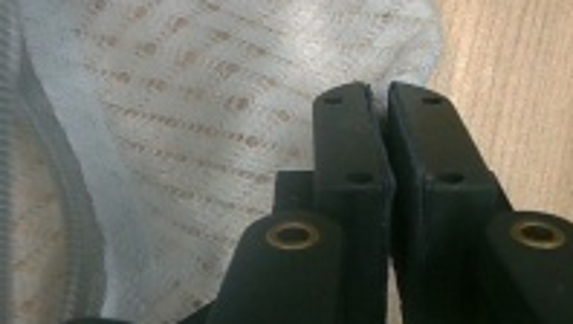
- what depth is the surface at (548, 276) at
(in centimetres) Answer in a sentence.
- The camera sees the surface at (548, 276) at a depth of 6.5 cm.
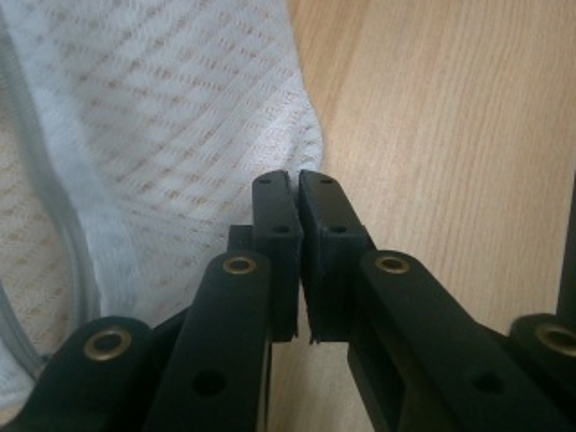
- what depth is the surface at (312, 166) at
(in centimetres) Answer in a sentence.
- The camera sees the surface at (312, 166) at a depth of 11.6 cm.
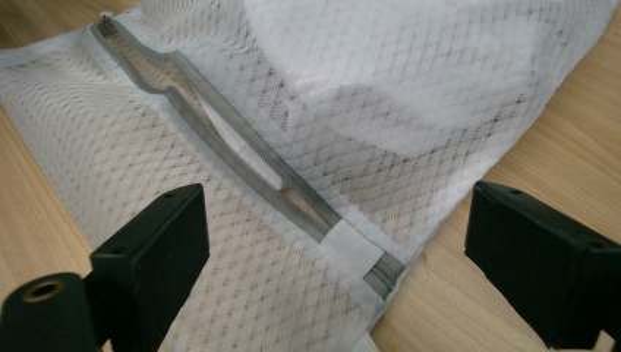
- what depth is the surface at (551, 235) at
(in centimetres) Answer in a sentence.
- The camera sees the surface at (551, 235) at a depth of 6.7 cm.
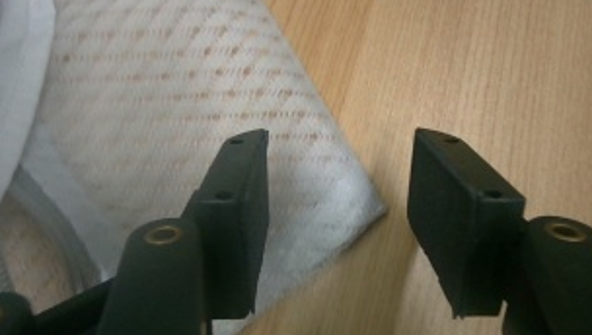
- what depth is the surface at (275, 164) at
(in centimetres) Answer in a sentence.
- The camera sees the surface at (275, 164) at a depth of 11.3 cm.
